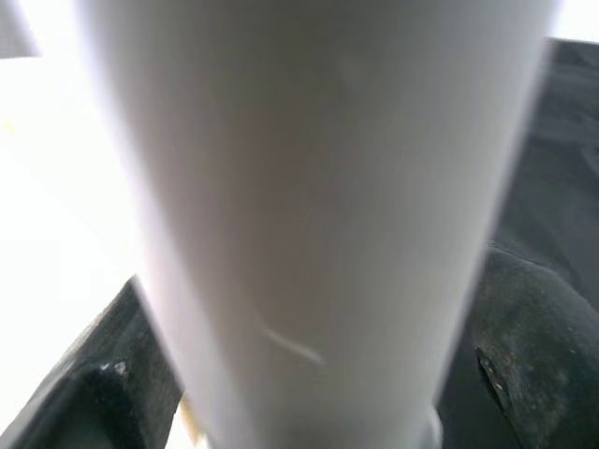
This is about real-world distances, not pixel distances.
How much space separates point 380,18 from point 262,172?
0.086 feet

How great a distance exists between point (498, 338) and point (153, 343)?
0.06m

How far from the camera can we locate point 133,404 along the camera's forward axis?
6.1cm

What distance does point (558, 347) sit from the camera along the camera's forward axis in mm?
60

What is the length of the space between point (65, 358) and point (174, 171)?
3.5 centimetres

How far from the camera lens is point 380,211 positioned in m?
0.06

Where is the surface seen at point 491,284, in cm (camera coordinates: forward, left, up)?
(7.1, -3.6, -1.2)

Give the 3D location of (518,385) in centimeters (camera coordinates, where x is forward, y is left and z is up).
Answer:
(6.7, -3.9, -3.0)

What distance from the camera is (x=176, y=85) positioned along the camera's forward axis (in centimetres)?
5.1

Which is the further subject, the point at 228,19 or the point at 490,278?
the point at 490,278

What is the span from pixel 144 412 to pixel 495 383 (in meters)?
0.06

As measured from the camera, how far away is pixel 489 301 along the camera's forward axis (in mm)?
71

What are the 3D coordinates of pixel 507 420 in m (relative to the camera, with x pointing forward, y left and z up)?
(0.071, -0.039, -0.038)

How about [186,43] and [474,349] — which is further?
[474,349]

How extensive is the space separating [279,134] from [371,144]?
0.043 feet

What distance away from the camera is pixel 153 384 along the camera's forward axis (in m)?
0.07

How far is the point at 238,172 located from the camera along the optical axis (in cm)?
5.3

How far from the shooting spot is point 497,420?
73 mm

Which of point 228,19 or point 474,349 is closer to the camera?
point 228,19

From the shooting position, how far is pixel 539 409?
0.06 metres
